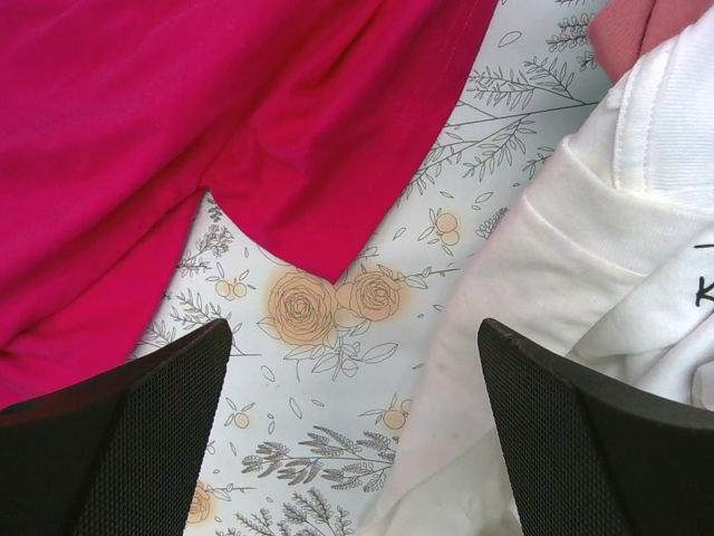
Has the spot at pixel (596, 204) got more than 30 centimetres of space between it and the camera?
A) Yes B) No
B
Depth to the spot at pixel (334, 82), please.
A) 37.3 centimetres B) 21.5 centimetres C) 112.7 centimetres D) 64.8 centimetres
B
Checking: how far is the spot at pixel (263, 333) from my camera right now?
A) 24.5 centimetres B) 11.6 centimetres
A
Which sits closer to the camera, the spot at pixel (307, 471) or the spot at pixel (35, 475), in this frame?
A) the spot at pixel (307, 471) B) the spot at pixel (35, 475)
B
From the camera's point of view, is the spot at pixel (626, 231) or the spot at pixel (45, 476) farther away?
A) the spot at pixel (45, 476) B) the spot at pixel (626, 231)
B
